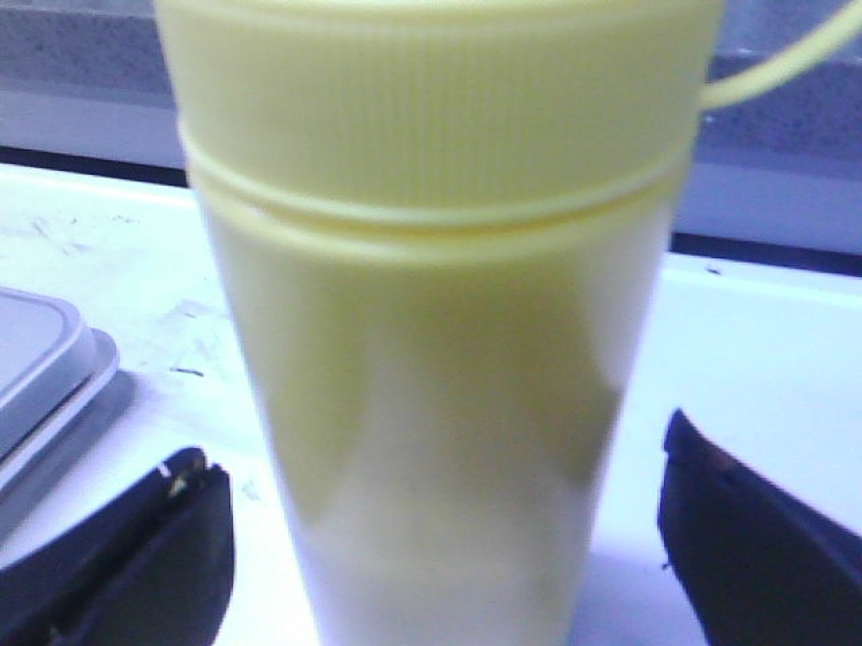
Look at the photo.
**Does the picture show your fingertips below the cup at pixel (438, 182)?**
Yes.

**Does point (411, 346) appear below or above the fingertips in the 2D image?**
Above.

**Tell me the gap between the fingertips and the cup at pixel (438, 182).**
60 millimetres.

